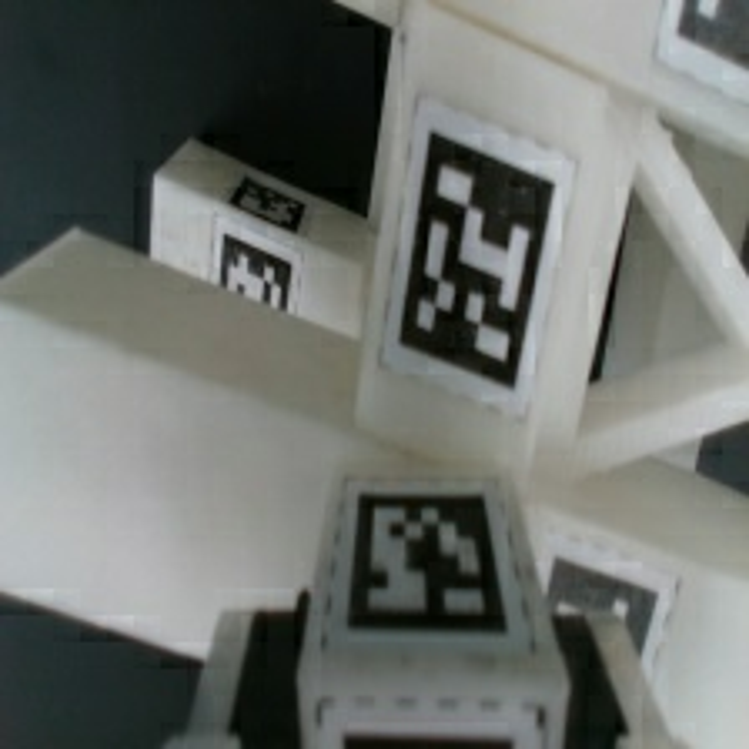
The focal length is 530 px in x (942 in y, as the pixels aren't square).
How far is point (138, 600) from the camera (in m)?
0.09
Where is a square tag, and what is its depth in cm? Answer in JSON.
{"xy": [479, 239], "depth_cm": 8.3}
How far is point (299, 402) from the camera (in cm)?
8.9
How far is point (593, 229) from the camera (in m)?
0.09
